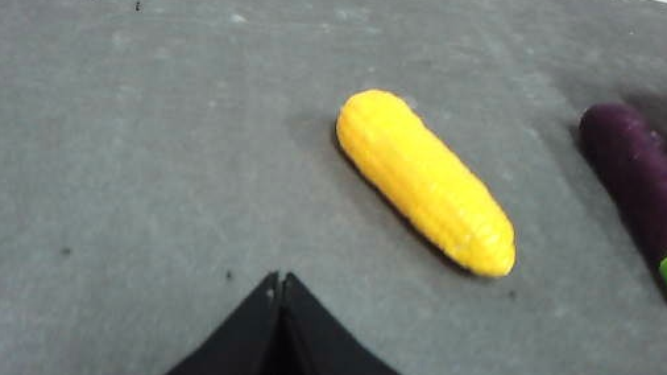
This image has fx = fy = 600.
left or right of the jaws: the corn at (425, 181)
Right

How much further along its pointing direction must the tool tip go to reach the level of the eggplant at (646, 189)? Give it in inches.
8.9 in

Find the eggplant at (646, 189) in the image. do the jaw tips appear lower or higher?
Lower

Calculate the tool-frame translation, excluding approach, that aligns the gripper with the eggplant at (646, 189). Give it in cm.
22.4 cm right, then 6.7 cm down

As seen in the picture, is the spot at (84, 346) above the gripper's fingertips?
No

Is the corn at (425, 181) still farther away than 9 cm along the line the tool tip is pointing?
Yes

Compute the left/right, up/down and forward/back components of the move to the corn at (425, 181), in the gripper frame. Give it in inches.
3.0 in right, then 1.6 in down, then 6.9 in forward

